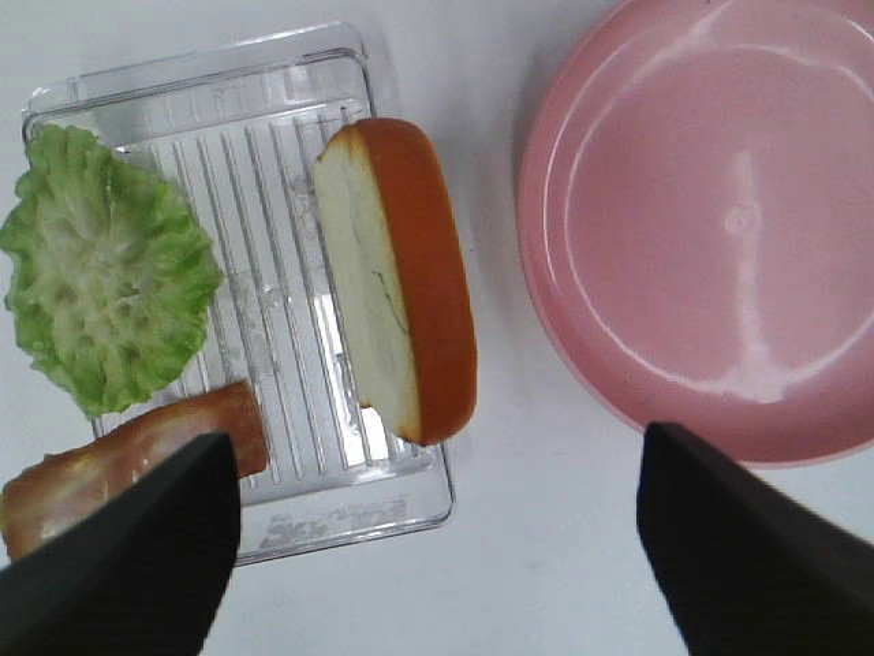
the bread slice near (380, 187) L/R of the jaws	left
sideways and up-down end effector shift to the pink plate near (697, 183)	right 12 cm, then up 1 cm
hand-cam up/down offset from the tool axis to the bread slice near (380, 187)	up 4 cm
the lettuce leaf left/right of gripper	left
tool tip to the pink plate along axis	19 cm
